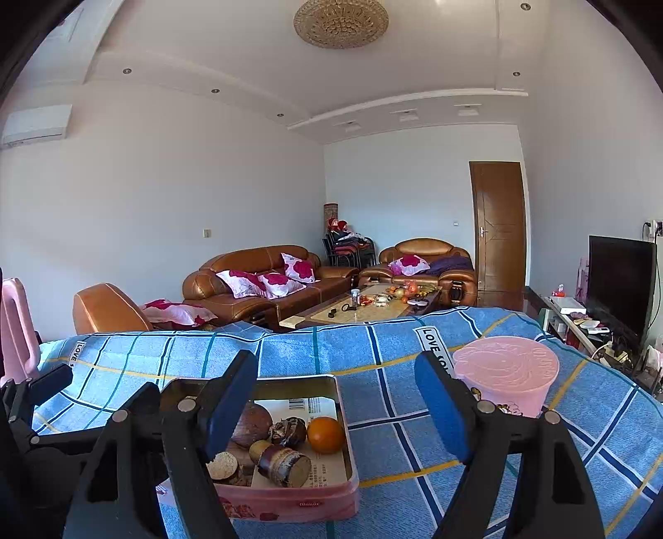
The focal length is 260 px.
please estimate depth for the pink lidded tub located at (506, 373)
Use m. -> 0.17m
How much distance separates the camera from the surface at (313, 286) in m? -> 2.84m
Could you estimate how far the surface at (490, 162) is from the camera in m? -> 3.18m
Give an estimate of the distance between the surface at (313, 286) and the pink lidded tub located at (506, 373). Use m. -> 2.70m
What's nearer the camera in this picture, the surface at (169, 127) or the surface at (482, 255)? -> the surface at (169, 127)
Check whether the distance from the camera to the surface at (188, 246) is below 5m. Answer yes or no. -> yes
